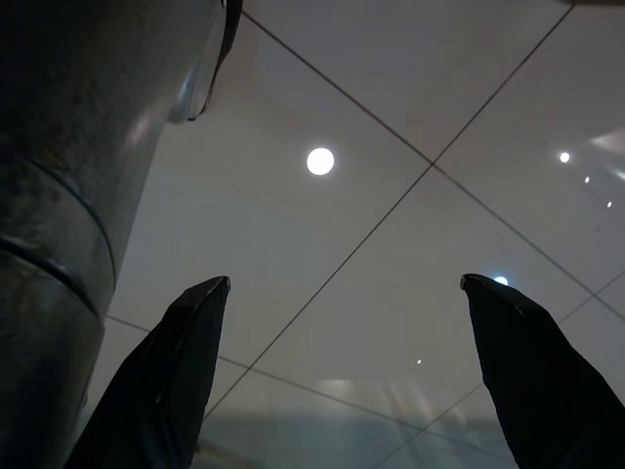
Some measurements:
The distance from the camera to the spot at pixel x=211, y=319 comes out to 3.8 inches.
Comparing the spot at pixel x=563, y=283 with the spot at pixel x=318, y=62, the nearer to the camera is the spot at pixel x=318, y=62.
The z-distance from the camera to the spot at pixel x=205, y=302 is 3.6 inches.
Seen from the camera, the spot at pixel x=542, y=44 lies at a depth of 22.9 inches.
